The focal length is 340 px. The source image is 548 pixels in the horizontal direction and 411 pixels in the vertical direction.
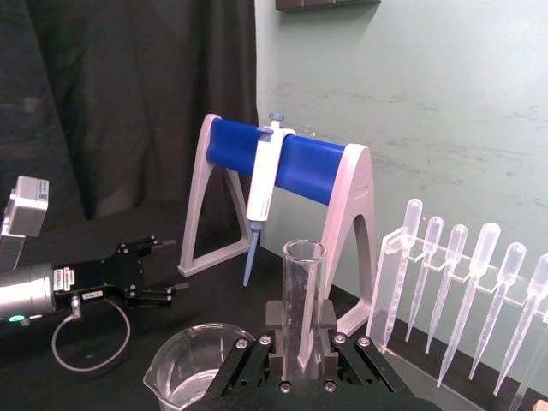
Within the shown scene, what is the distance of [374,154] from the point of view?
0.778m

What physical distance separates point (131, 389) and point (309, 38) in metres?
0.784

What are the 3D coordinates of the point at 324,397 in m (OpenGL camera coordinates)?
(0.014, -0.054, -0.094)

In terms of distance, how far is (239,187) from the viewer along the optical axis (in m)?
0.624

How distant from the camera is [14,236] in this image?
303 millimetres

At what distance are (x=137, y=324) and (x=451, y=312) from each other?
26.28 inches

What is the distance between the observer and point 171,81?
801 mm

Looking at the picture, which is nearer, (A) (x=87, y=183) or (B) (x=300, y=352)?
(B) (x=300, y=352)

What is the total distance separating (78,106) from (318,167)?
57.9cm

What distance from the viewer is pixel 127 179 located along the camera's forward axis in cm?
81.9

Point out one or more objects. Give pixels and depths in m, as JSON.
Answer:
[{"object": "tube", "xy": [304, 292], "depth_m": 0.136}]

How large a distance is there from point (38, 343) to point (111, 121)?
485 mm

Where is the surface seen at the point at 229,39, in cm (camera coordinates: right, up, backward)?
(-10.9, 41.0, -82.8)

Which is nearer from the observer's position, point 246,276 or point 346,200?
point 346,200

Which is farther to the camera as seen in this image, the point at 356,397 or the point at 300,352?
the point at 300,352

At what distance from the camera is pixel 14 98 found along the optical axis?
2.016ft

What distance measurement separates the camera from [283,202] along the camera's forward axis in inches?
40.29

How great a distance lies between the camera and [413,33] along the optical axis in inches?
25.35
